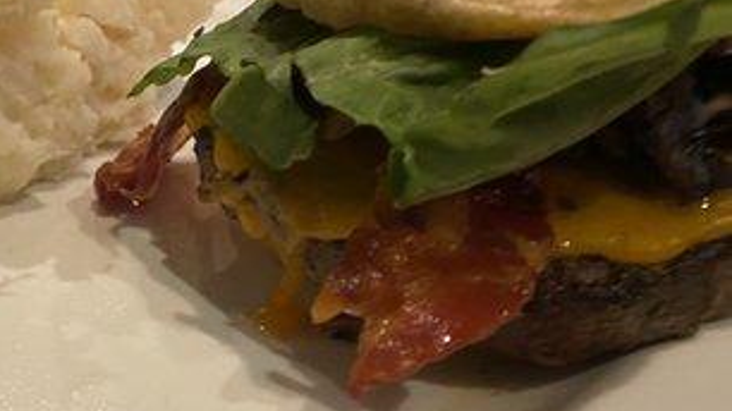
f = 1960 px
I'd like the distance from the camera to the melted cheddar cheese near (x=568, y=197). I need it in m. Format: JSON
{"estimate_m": 0.315}
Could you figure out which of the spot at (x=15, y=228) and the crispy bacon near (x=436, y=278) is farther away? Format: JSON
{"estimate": "spot at (x=15, y=228)"}
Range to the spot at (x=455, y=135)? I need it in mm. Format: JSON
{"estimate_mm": 299}
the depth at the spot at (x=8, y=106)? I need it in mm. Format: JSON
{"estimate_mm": 390}
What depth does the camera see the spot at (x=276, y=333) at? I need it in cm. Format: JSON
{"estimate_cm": 33.8}
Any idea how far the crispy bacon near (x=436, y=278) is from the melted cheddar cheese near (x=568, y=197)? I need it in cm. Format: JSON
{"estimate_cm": 2.6}
